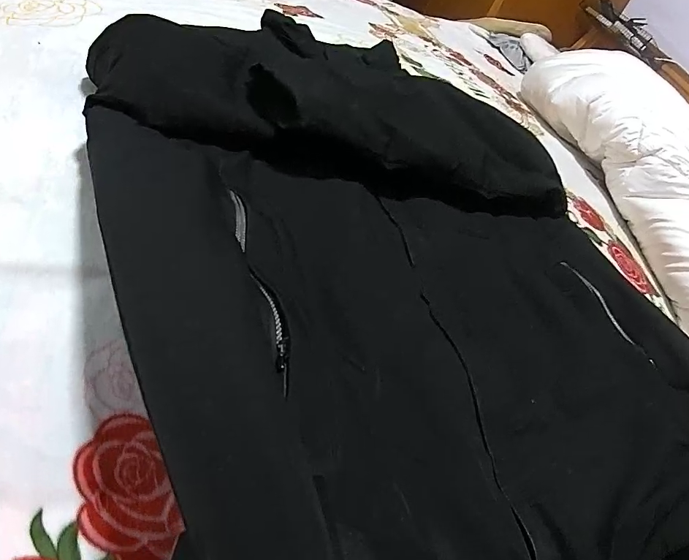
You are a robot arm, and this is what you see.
relative depth the spot at x=404, y=204 wrt the spot at x=346, y=281: 0.091 m
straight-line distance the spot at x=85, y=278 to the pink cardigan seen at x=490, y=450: pink cardigan not found
can see the large black jacket: Y
